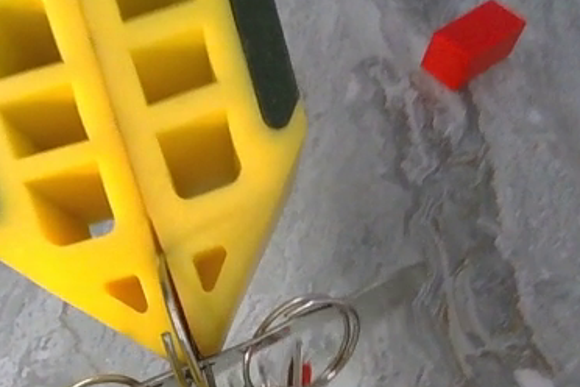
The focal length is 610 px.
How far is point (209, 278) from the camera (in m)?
0.088
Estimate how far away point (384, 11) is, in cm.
43.1
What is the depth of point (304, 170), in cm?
34.9
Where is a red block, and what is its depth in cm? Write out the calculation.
Location: (477, 39)
Opposite edges: (430, 72), (514, 14)
Span in the image = √((514 − 430)² + (72 − 14)²) = 102 px
True span ≈ 6.5 cm
Depth = focal length × true span / span in the image = 610 × 6.5 / 102 = 38.9 cm
